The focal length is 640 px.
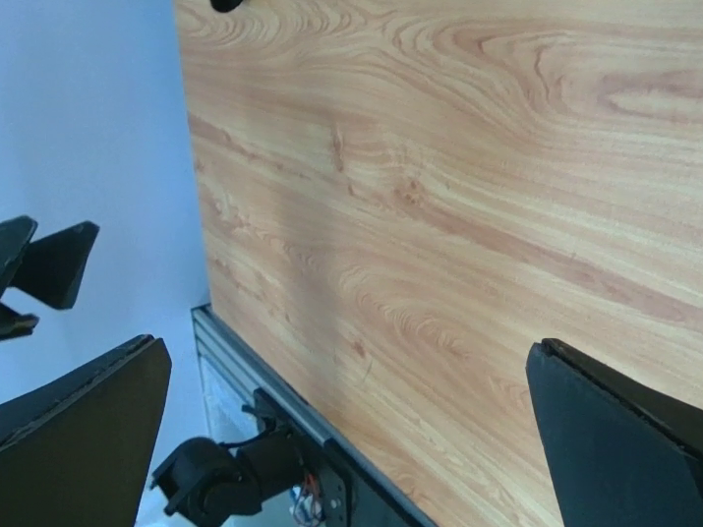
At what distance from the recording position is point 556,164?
32.8 cm

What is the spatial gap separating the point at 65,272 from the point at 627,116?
0.43m

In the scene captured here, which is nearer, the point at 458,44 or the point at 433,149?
the point at 458,44

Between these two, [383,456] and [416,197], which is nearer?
[416,197]

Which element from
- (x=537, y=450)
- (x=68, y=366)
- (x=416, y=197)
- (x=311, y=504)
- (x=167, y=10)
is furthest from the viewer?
(x=68, y=366)

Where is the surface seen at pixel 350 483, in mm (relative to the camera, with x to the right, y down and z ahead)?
(-1, 217, 624)

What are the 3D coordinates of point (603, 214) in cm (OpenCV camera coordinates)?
(12.4, -2.4, 31.2)

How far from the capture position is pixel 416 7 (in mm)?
382

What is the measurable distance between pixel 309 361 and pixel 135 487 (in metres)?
0.52

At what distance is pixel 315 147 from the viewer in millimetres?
526

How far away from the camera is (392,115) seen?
429 millimetres

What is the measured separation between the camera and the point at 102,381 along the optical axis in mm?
112

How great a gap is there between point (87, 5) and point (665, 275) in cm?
69.1

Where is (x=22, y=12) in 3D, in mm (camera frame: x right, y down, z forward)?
(-362, -276, 690)

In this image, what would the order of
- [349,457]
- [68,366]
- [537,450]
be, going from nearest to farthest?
[537,450] → [349,457] → [68,366]

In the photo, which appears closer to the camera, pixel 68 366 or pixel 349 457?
pixel 349 457

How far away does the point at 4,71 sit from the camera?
69.9cm

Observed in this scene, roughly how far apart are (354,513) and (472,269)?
350 mm

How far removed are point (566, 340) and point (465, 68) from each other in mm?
164

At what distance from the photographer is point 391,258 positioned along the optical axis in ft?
1.55

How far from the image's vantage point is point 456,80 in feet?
1.22

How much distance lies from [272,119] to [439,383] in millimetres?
279

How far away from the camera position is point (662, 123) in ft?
0.90
